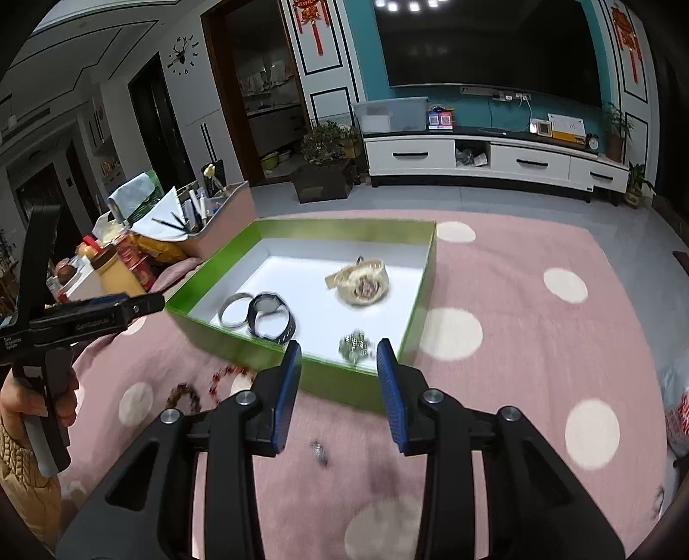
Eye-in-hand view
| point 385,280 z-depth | 30 centimeters |
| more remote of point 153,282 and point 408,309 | point 153,282 |
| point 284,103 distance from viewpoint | 337 centimeters |
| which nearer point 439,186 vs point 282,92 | point 439,186 |
